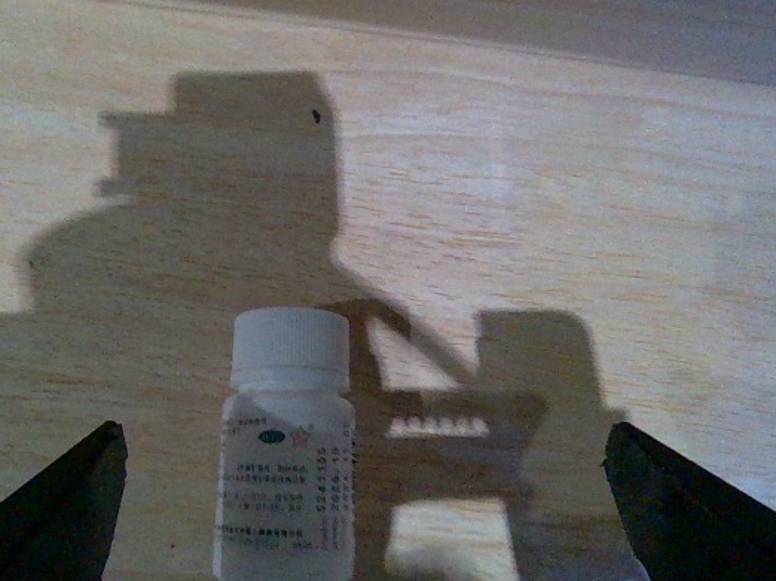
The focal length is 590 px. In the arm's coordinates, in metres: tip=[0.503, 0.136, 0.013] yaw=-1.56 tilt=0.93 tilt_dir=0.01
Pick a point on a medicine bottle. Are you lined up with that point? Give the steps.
Medicine bottle: pixel (287, 456)
Spot straight below the gripper: (352, 464)
Error right in the picture ≈ -0.013 m
Error up in the picture ≈ 0.001 m
Picture right, in the arm's axes = (cos(yaw), sin(yaw)) = (cos(-1.56), sin(-1.56)) = (0.011, -1.000)
Picture up, in the arm's axes = (-sin(yaw), cos(yaw)) = (1.000, 0.011)
Move = error right * picture right + error up * picture up = -0.013 * (0.011, -1.000) + 0.001 * (1.000, 0.011) = (0.001, 0.013) m
New position = tip + move = (0.503, 0.136) + (0.001, 0.013) = (0.504, 0.149) m
Distance to move = sqrt(0.001^2 + 0.013^2) = 0.013 m
Lined up (within 0.02 m)? 0.013 < 0.02, so yes
